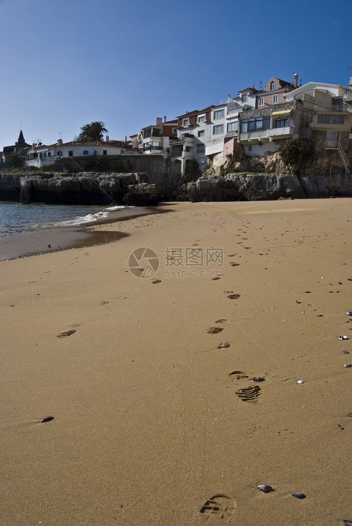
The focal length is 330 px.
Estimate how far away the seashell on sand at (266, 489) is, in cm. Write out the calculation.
Edge pixels: (257, 487), (275, 490)
Real size ≈ 10.2 cm
Size in pixels = √((275 - 257)² + (490 - 487)²) = 18 px
Depth = focal length · real size / size in pixels = 330 · 10.2 / 18 = 187.0 cm
